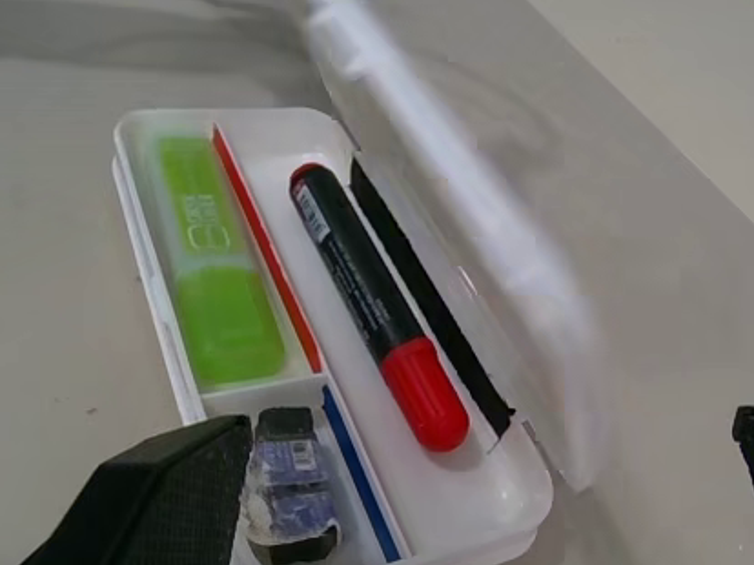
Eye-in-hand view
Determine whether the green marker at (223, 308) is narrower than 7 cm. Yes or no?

yes

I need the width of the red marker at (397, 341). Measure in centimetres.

1.7 cm

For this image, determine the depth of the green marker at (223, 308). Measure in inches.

8.7 in

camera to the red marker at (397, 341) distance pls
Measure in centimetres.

22.3 cm

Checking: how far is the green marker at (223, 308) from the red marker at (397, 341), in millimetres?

54 mm

